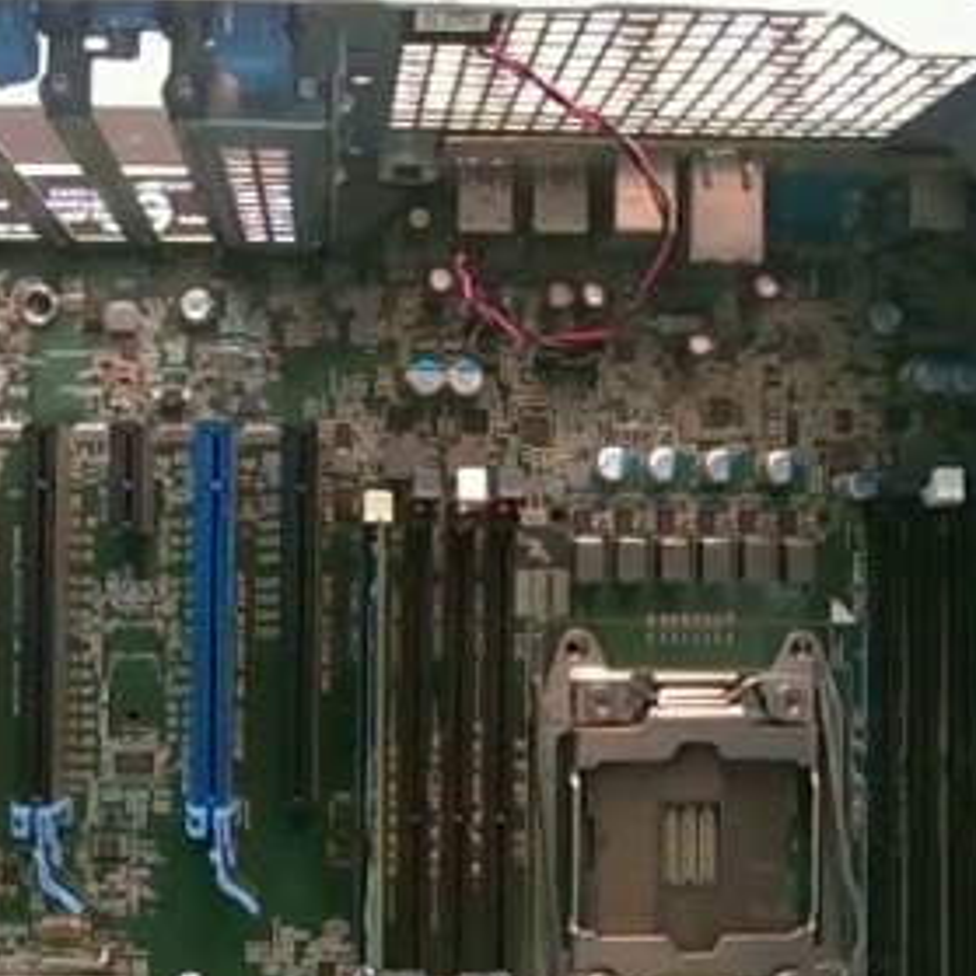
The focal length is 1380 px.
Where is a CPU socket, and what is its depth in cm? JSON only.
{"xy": [701, 904], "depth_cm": 33.7}
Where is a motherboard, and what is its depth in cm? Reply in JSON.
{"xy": [264, 655], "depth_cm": 33.8}
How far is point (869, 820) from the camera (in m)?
0.341
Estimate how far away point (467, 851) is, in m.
0.335
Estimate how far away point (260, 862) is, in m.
0.336
